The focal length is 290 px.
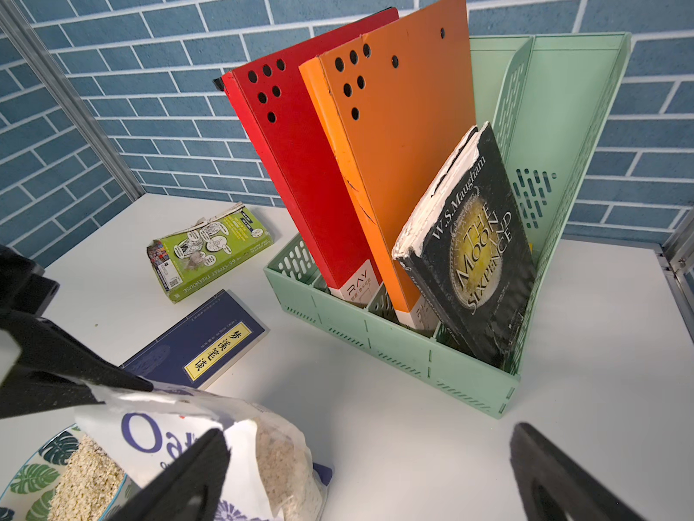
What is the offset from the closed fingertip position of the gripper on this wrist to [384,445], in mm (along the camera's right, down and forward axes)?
(36, 137, 222)

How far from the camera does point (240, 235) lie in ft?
1.91

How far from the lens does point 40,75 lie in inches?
25.46

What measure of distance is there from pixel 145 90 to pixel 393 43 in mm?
623

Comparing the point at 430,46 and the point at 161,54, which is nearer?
the point at 430,46

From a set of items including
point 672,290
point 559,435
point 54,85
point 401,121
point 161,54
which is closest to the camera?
point 401,121

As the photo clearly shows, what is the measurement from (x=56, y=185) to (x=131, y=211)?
139 mm

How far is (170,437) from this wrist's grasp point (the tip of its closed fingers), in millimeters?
163

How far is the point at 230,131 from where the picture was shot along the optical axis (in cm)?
62.8

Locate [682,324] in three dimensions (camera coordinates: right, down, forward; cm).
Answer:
(43.7, 7.7, 35.5)

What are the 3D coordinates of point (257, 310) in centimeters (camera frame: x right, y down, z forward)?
(-14.3, 7.7, 48.1)

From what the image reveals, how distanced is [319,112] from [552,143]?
312 mm

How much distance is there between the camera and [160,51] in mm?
564

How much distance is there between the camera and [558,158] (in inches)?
14.28

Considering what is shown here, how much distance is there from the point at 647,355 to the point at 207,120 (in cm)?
80.9

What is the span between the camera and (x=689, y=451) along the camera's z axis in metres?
0.27

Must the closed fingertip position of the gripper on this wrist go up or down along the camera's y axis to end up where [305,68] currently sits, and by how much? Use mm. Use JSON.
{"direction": "up", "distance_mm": 174}

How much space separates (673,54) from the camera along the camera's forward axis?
1.070ft

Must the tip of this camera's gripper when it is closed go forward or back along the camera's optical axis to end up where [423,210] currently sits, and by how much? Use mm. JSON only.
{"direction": "forward", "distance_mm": 158}

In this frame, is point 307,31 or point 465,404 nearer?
point 465,404

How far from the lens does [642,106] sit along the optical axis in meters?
0.36

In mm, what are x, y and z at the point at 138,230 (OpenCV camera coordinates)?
(-489, -63, 717)

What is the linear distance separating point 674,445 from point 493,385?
0.20m

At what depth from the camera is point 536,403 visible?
1.047ft

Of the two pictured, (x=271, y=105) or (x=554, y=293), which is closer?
(x=271, y=105)

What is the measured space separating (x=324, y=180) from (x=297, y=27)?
0.29 m

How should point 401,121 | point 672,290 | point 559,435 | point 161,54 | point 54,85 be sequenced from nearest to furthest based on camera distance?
point 401,121, point 559,435, point 672,290, point 161,54, point 54,85
